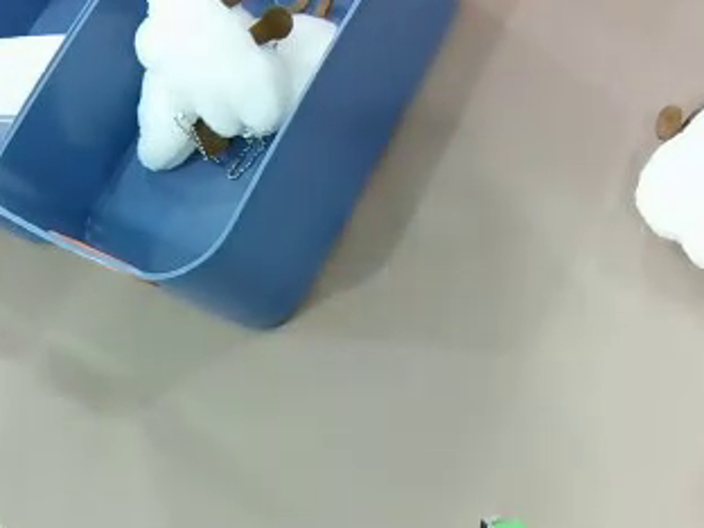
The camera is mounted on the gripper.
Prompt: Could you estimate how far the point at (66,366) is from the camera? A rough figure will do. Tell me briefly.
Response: Depth: 51 centimeters.

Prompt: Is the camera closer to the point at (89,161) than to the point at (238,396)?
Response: no

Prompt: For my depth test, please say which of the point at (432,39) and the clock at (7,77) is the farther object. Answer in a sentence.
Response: I think the clock at (7,77).

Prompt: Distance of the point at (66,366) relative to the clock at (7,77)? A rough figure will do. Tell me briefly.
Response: Just about 23 centimeters.

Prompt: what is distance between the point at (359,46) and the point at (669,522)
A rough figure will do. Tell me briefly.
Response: Close to 27 centimeters.

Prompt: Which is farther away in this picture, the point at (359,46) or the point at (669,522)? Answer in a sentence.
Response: It would be the point at (359,46).

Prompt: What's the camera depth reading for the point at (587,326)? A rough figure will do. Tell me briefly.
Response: 39 centimeters from the camera.

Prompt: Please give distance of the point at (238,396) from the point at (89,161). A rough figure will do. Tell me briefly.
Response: About 20 centimeters, straight-line.

